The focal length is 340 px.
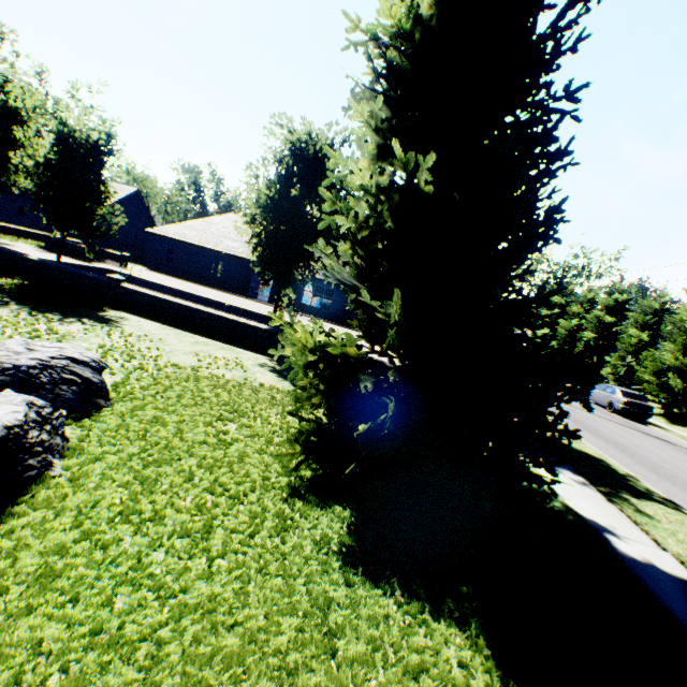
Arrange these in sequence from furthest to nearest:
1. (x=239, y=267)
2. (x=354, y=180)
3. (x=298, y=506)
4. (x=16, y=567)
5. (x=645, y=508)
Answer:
(x=239, y=267), (x=645, y=508), (x=354, y=180), (x=298, y=506), (x=16, y=567)

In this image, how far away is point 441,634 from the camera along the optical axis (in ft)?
9.10

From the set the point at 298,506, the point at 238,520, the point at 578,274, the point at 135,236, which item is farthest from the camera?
the point at 578,274

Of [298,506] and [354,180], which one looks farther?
[354,180]

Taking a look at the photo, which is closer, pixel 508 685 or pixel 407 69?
pixel 508 685

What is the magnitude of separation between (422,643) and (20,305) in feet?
37.3

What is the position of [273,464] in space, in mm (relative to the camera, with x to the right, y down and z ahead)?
(-935, 1607, 4570)

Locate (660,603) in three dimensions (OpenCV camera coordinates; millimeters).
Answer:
(3578, 2937, 3875)

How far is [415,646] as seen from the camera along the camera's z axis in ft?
8.47

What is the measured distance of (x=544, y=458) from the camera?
4.28 m

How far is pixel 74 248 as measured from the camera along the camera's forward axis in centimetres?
2352

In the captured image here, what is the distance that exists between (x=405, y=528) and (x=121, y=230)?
148 feet

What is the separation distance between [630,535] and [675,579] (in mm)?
903

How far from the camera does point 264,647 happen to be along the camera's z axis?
2.26 metres

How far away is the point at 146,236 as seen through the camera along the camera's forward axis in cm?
4197

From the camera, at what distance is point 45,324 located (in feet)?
25.6

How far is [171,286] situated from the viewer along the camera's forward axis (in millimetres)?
22797

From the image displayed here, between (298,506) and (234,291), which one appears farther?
(234,291)

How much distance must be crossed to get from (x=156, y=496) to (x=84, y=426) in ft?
5.68

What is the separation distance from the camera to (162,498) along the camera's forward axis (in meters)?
3.42

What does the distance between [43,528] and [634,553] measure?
697cm

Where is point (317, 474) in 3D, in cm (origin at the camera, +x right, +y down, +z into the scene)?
(-35, 177, 461)

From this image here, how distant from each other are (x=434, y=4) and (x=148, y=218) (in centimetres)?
4588
